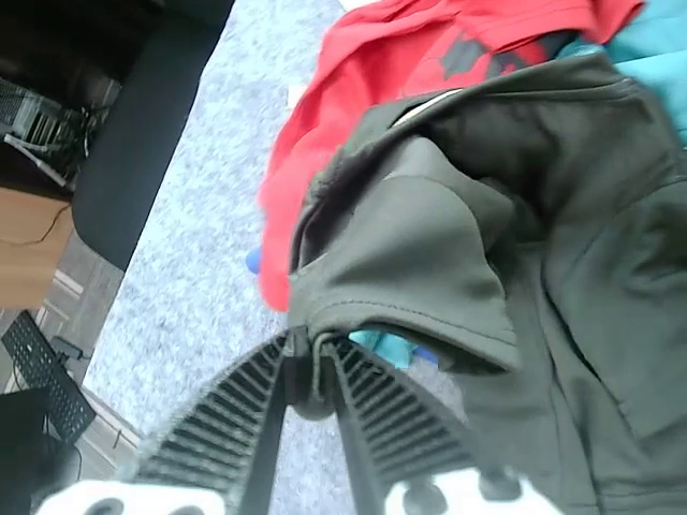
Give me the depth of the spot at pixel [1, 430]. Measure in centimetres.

130.6 centimetres.

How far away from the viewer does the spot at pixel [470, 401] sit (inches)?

10.4 inches.

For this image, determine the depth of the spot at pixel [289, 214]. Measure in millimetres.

286 millimetres.

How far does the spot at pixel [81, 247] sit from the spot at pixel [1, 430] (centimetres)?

58.1 centimetres.

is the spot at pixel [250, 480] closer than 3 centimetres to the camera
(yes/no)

No.

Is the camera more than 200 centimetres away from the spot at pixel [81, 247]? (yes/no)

No.

